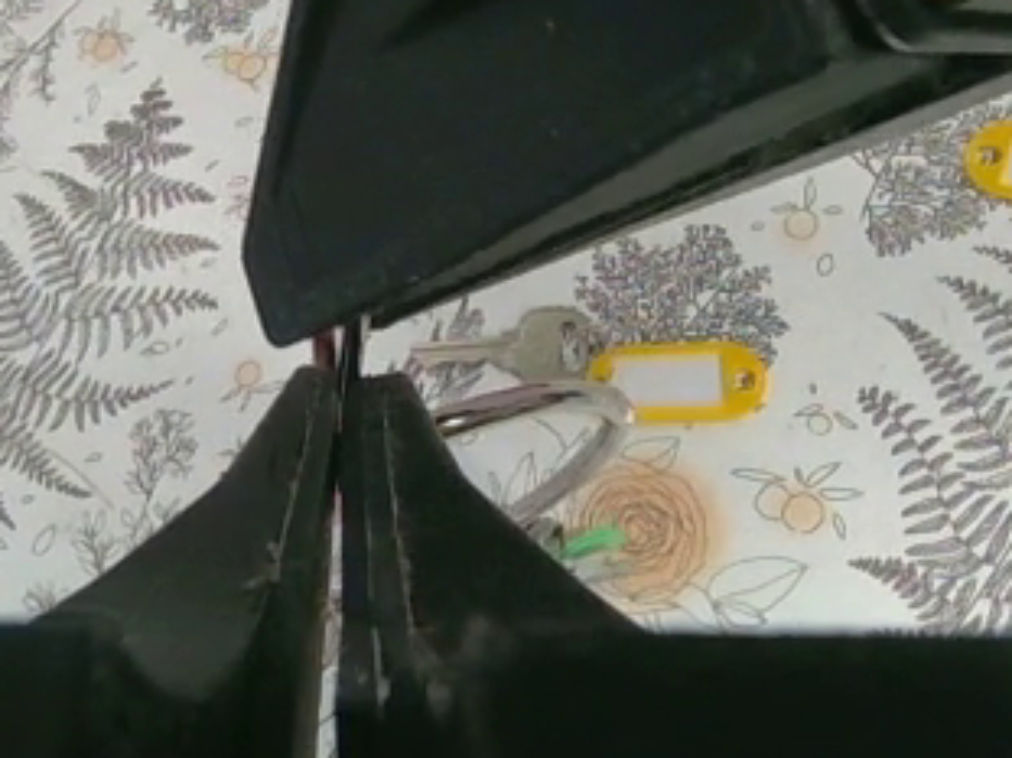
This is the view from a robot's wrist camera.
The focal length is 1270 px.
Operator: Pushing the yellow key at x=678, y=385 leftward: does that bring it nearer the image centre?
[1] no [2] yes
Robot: [2]
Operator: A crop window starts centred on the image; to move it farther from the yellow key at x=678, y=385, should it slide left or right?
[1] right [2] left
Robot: [2]
